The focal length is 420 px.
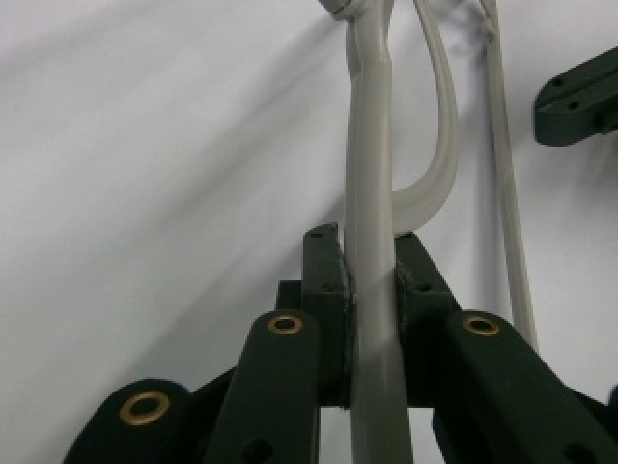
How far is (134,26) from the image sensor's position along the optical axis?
0.199 meters

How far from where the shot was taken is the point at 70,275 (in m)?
0.140

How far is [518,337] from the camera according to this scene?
0.067m

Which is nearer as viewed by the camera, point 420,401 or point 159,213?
point 420,401

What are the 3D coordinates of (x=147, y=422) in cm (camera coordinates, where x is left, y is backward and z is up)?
(2.1, -5.4, -2.4)

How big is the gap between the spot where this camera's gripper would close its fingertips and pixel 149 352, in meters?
0.073

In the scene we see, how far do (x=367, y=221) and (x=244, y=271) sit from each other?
0.075 metres

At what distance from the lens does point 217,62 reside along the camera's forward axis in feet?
0.649

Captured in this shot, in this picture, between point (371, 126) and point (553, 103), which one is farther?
point (553, 103)

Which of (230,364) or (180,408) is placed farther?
(230,364)

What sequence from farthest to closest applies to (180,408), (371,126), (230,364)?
(230,364), (371,126), (180,408)

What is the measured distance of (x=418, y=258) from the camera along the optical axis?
3.52 inches

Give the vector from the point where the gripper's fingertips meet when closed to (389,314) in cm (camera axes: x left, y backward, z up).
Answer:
(-0.2, 3.5, -0.8)

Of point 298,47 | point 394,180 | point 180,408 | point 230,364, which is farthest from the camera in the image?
point 298,47

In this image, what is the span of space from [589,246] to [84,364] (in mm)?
211

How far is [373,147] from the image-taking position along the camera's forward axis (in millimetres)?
94

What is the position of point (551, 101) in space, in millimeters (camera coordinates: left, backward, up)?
(-90, -152, 48)

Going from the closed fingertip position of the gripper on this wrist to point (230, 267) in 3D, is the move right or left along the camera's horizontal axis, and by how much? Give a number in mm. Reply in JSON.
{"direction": "left", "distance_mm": 41}

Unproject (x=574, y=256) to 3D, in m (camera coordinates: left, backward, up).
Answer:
(-0.120, -0.185, -0.011)

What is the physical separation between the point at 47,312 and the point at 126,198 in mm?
47

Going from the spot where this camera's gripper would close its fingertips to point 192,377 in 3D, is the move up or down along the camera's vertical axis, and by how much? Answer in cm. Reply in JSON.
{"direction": "down", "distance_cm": 3.8}

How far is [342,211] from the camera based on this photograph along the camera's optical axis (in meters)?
0.172

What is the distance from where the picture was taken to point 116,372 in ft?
0.424

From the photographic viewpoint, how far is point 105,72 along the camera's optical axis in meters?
0.182

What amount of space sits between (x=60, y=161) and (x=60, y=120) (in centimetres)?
2.0

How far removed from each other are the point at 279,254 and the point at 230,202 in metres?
0.028

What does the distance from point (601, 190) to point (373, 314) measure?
0.192m
